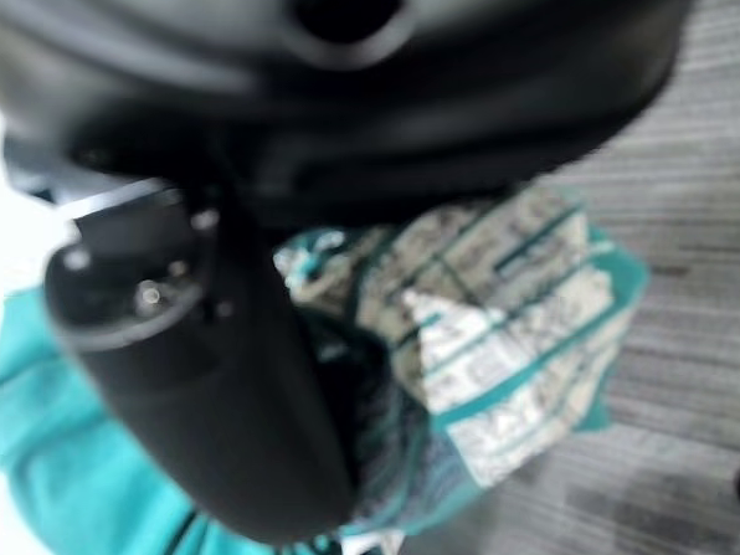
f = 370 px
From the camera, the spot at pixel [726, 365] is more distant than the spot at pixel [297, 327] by sixteen inches.
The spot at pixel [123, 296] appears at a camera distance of three inches.
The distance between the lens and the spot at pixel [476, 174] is three inches.
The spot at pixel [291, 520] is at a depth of four inches.
